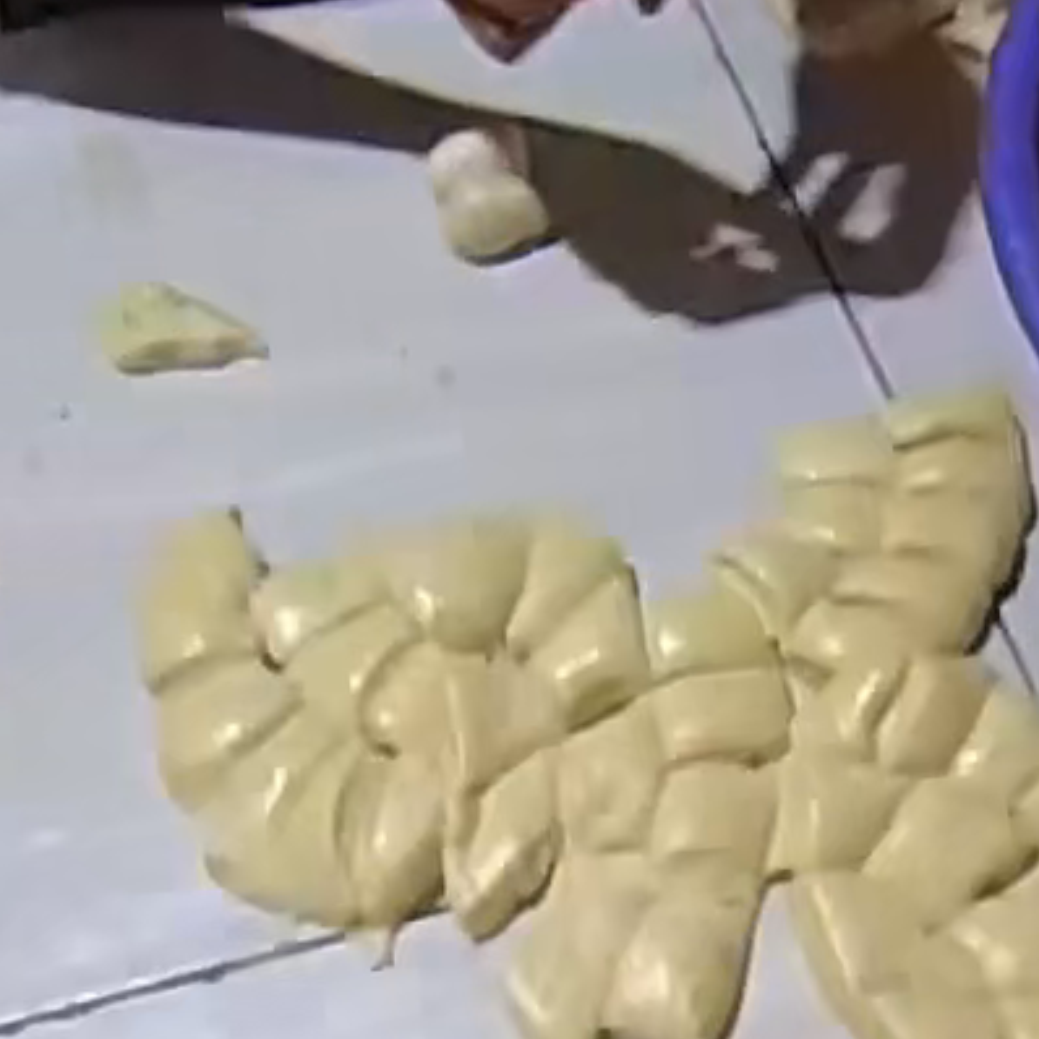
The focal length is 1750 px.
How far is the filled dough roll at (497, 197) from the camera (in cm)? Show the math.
Endpoints: (459, 131), (509, 262)
Actual span ≈ 5.6 cm
Span in the image = √((509 − 459)² + (262 − 131)²) = 140 px
Depth = focal length × actual span / span in the image = 1750 × 5.6 / 140 = 70.0 cm
